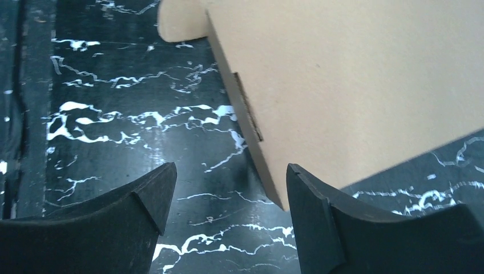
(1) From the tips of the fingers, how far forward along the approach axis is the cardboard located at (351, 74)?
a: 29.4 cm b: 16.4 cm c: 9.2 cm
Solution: c
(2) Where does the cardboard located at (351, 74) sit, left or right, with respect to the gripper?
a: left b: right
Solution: b
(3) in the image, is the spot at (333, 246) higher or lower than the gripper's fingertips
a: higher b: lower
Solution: b
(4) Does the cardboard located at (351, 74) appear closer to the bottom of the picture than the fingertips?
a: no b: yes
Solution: a
